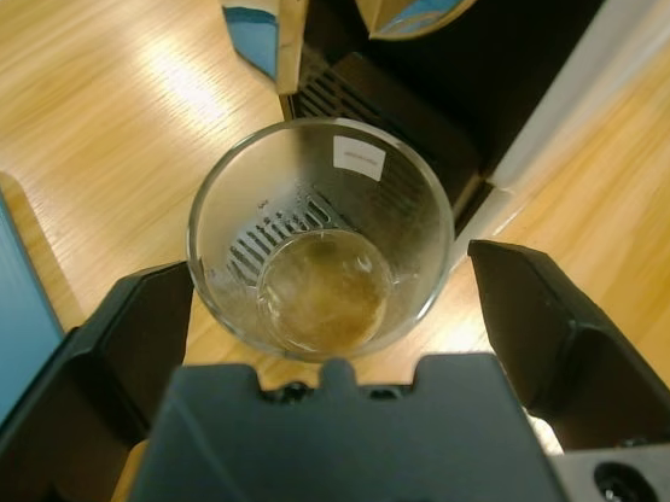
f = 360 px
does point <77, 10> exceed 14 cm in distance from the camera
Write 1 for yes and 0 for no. 1
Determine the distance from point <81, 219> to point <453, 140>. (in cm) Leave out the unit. 22.3
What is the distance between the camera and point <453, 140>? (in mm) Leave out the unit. 94
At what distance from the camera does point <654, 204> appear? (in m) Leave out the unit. 0.227
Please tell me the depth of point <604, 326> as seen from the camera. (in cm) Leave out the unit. 7.1
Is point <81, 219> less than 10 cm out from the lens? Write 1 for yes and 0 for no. 0
